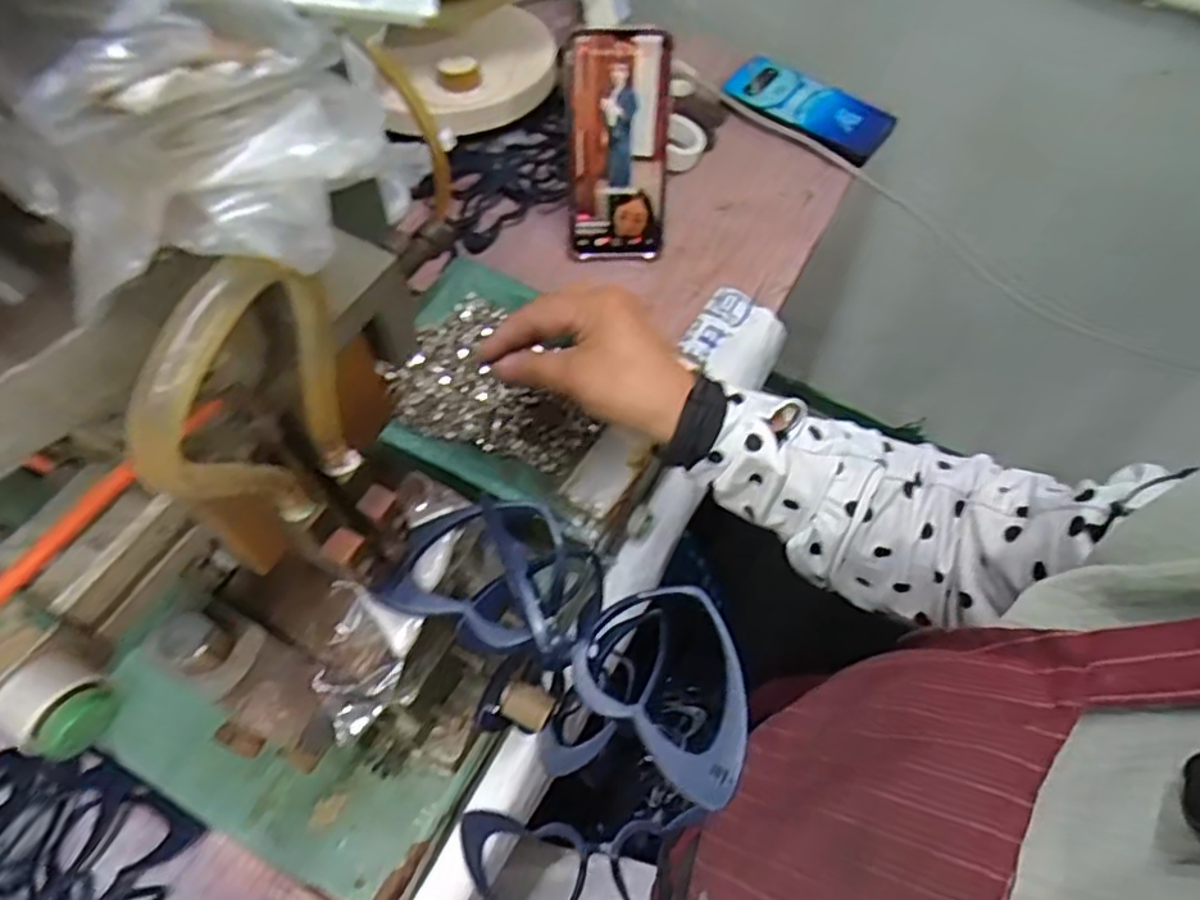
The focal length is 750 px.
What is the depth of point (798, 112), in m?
0.709
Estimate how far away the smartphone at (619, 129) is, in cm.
57.7
